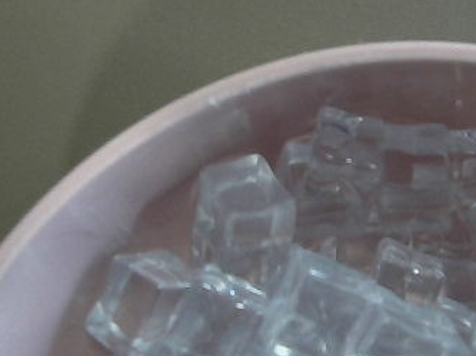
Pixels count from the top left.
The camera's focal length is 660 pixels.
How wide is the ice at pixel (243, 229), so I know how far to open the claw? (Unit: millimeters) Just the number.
27

